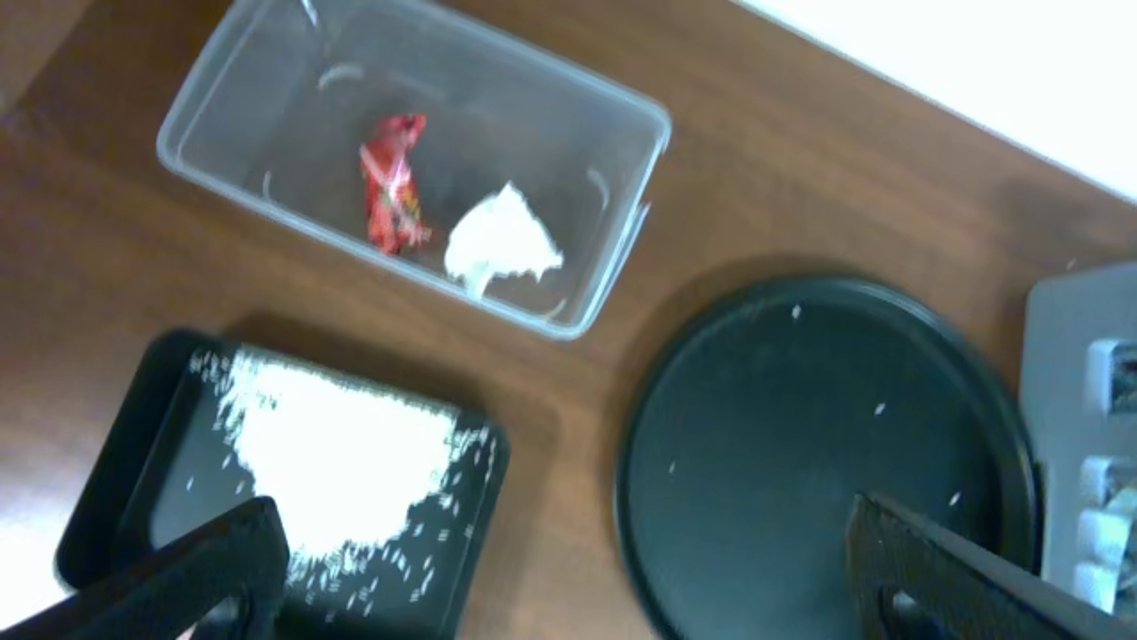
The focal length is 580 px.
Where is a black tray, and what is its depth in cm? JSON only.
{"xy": [132, 514], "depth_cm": 41.5}
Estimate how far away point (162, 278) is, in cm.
45.2
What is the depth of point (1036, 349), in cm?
51.8
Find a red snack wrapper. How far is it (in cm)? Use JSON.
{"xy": [397, 230], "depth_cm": 45.6}
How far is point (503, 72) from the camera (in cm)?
44.0
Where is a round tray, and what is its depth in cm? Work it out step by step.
Location: (823, 399)
Edges: (620, 458), (1031, 458)
Size in pixels = 1031 - 620 = 411 px
True size ≈ 35.4 cm
Depth = focal length * true size / size in pixels = 580 * 35.4 / 411 = 50.0 cm
